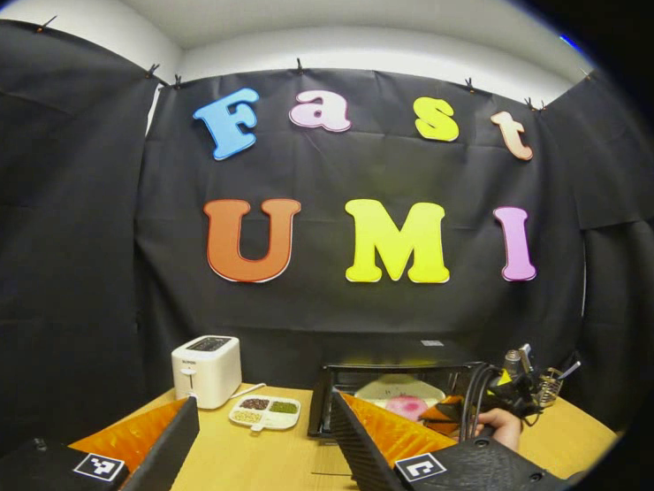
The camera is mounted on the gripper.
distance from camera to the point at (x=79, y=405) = 44.6 centimetres
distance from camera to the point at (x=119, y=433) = 6.6 centimetres
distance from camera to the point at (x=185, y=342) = 82.1 centimetres
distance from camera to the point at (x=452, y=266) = 88.9 centimetres
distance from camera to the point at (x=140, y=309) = 77.5 centimetres
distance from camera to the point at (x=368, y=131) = 97.8 centimetres
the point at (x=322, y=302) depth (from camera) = 85.5 centimetres
